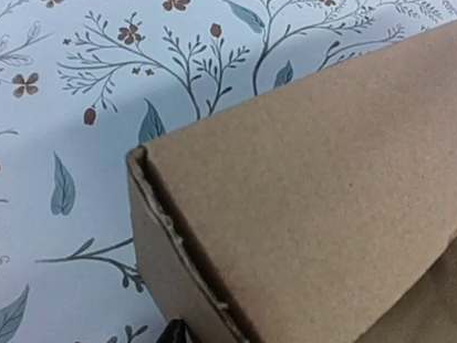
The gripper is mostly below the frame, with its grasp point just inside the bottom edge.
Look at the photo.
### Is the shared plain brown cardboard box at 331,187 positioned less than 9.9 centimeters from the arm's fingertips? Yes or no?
Yes.

